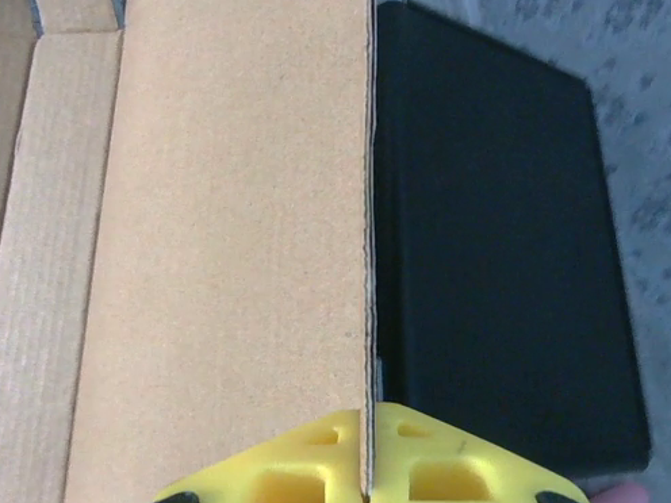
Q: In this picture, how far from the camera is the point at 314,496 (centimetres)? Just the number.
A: 7.4
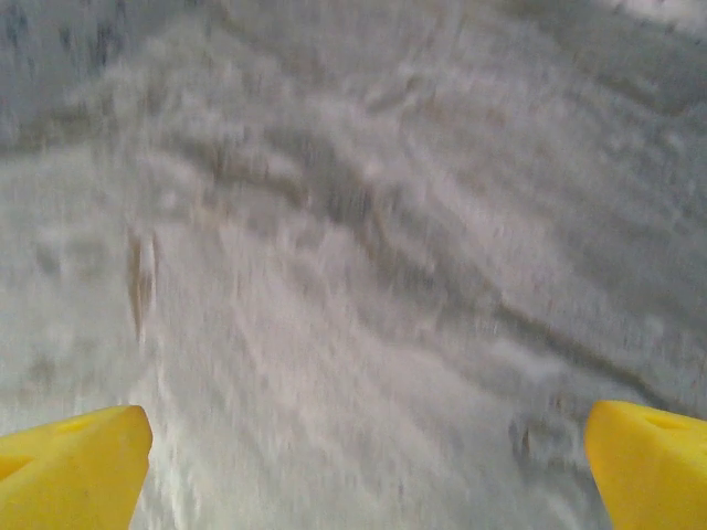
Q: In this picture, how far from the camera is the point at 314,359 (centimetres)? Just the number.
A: 19.4
